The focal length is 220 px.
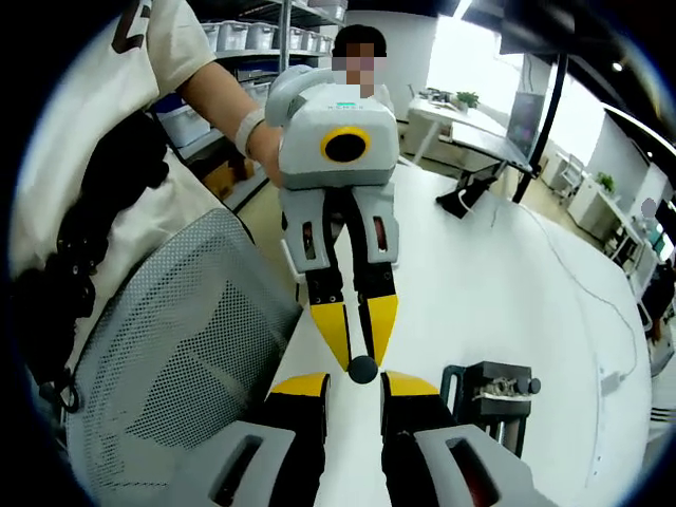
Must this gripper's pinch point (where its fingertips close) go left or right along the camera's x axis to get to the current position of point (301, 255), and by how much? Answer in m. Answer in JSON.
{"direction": "left", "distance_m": 0.034}

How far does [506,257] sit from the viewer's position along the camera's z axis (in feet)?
1.171

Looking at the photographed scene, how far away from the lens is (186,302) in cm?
16.2

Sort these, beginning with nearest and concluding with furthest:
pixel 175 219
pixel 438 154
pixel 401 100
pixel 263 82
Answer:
1. pixel 175 219
2. pixel 263 82
3. pixel 438 154
4. pixel 401 100

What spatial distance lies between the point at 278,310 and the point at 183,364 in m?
0.132

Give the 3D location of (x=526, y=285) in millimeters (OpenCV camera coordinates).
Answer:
(324, 34, 315)

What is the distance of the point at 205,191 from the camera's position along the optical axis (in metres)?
0.175

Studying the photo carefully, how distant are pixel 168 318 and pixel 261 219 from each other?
1.529m

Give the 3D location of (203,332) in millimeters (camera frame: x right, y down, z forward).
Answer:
(-142, 63, 178)

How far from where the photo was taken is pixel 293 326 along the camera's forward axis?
0.278m

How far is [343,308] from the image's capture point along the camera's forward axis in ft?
0.449

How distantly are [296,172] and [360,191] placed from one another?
0.049m

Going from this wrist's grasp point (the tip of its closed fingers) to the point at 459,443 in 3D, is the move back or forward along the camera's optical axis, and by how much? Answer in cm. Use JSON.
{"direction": "back", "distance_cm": 8.1}

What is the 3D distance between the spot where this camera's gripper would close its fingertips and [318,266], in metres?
0.067

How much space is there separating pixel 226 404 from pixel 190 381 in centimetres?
5.3

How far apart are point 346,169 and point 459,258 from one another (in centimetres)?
28.8

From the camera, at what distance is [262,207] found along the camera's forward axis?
1623mm

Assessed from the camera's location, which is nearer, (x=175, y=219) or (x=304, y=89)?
(x=304, y=89)

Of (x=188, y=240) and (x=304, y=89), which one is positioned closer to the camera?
(x=304, y=89)

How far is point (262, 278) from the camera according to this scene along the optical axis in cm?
22.9

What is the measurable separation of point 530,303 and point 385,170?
35.2 cm

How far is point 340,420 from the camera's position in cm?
18.8

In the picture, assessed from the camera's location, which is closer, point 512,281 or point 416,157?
point 512,281

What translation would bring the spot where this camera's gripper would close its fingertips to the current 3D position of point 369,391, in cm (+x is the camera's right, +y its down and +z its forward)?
(1.7, 7.0, 8.6)

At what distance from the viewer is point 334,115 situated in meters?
0.095

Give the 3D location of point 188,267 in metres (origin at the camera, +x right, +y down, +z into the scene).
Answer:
(-0.142, 0.000, 0.161)

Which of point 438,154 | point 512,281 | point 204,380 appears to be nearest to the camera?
point 204,380
